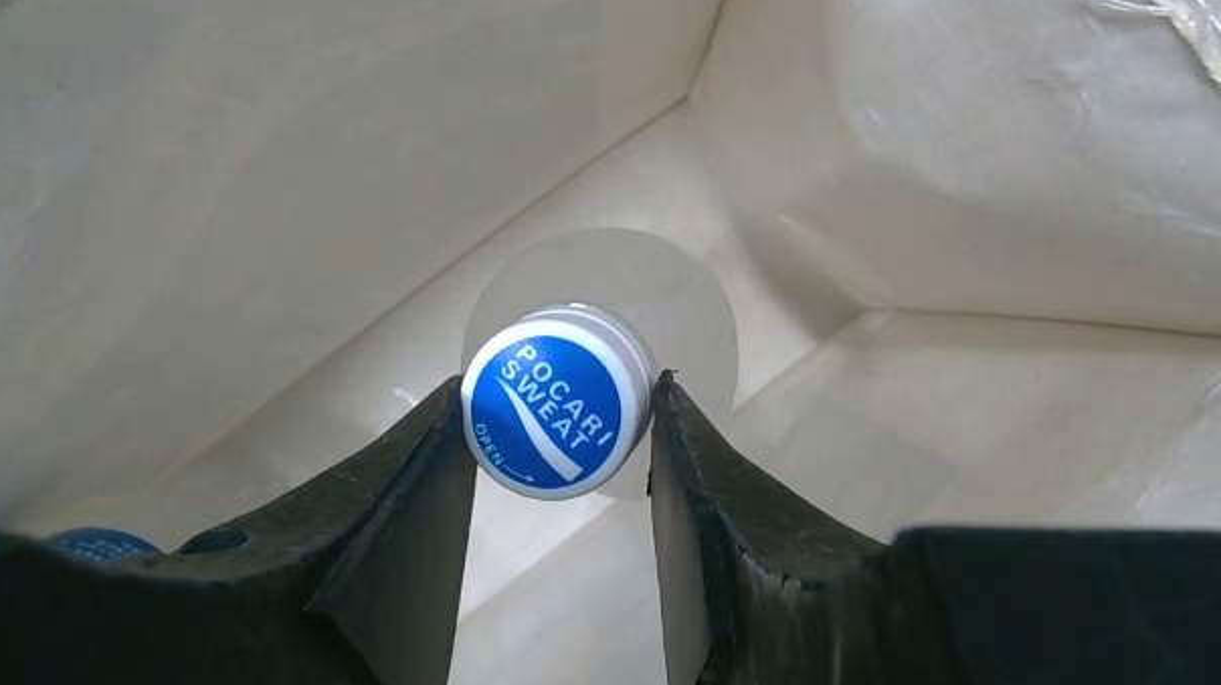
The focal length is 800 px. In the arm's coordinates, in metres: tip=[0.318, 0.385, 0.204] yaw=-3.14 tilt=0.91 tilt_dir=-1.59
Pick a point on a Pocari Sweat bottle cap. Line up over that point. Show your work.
Pocari Sweat bottle cap: at (558, 384)
Spot straight below the gripper: (561, 397)
Gap right in the image: about 0.000 m
Gap up in the image: about 0.004 m
Image right, in the arm's axes = (cos(yaw), sin(yaw)) = (cos(-3.14), sin(-3.14)) = (-1.000, -0.002)
Image up, in the arm's axes = (-sin(yaw), cos(yaw)) = (0.002, -1.000)
Move = gap right * image right + gap up * image up = 0.000 * (-1.000, -0.002) + 0.004 * (0.002, -1.000) = (0.000, -0.004) m
Goal = tip + move = (0.318, 0.385) + (0.000, -0.004) = (0.318, 0.381) m
Distance to move = sqrt(0.000^2 + (-0.004)^2) = 0.004 m
Lined up before the move (within 0.02 m)? 0.004 < 0.02, so yes
